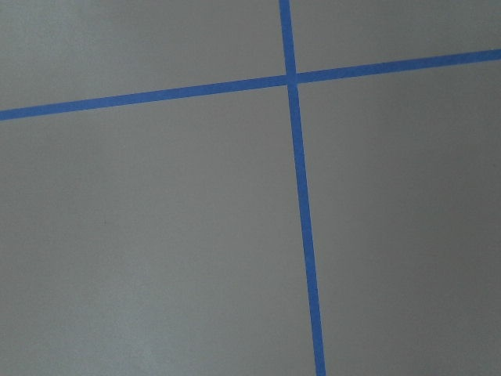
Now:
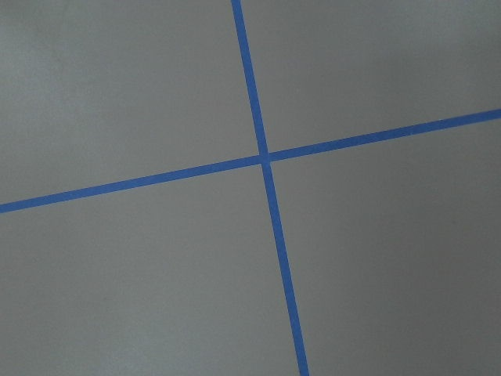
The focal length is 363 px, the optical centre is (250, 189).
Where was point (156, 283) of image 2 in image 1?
[162, 210]
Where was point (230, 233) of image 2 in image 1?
[247, 161]
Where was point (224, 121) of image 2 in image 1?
[249, 33]
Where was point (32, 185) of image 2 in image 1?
[27, 92]
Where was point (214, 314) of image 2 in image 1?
[223, 247]
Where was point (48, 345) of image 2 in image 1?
[40, 269]
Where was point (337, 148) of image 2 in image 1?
[373, 73]
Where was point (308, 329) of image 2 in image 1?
[322, 269]
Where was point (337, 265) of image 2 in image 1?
[360, 204]
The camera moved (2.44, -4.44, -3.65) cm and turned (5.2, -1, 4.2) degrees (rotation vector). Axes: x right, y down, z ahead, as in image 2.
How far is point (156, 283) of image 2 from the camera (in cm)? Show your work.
In image 1: (162, 210)
Lens distortion: small
With the camera's turn undone = (162, 210) rotated by (-5.2, 1, -4.2) degrees = (171, 249)
Parallax in y = 249 - 283 = -34 px
Pixels from centre = 249 - 189 = 60 px
Depth = (focal length * move down - pixels from centre * move ahead) / parallax = (363 * (-4.44) - 60 * (-3.65)) / (-34) = (-1611.72 - (-219)) / (-34) = -1392.72 / (-34) = 41.0 cm
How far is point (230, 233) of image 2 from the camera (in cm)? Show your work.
In image 1: (247, 161)
Lens distortion: small
With the camera's turn undone = (247, 161) rotated by (-5.2, 1, -4.2) degrees = (253, 194)
Parallax in y = 194 - 233 = -39 px
Pixels from centre = 194 - 189 = 5 px
Depth = (focal length * move down - pixels from centre * move ahead) / parallax = (363 * (-4.44) - 5 * (-3.65)) / (-39) = (-1611.72 - (-18.25)) / (-39) = -1593.47 / (-39) = 40.9 cm
